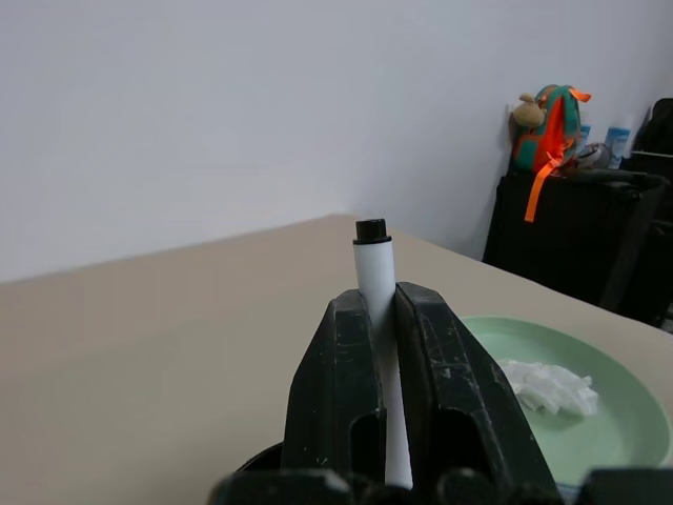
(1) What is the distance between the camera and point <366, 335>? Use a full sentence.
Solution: Looking through the camera, point <366, 335> is about 7.4 cm away.
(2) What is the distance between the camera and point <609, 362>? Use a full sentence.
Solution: Looking through the camera, point <609, 362> is about 35.2 cm away.
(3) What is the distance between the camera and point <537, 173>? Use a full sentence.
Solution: Looking through the camera, point <537, 173> is about 104.0 cm away.
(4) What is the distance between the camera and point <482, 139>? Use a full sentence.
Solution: Looking through the camera, point <482, 139> is about 99.4 cm away.
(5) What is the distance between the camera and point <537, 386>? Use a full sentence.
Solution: Looking through the camera, point <537, 386> is about 32.8 cm away.
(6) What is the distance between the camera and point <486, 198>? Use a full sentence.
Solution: Looking through the camera, point <486, 198> is about 110.8 cm away.
